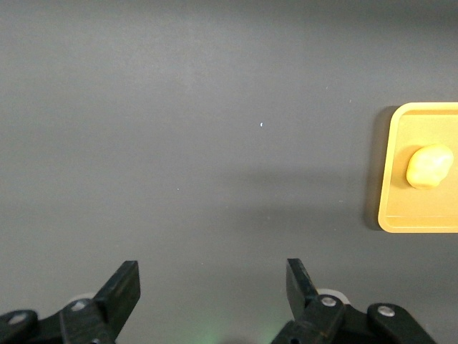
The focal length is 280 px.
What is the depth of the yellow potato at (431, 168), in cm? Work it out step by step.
Actual size ≈ 6.9 cm
Edge pixels: (415, 153), (443, 179)
Size in the image = √((443 − 415)² + (179 − 153)²) = 38 px
Depth = focal length × actual size ÷ size in the image = 280 × 6.9 ÷ 38 = 50.8 cm
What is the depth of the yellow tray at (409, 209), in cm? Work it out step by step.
Actual size ≈ 26.5 cm
Edge pixels: (418, 103), (418, 232)
Size in the image = 232 − 103 = 129 px
Depth = focal length × actual size ÷ size in the image = 280 × 26.5 ÷ 129 = 57.5 cm
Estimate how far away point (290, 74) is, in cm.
52.7
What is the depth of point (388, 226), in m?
0.573
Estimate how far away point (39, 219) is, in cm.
61.4
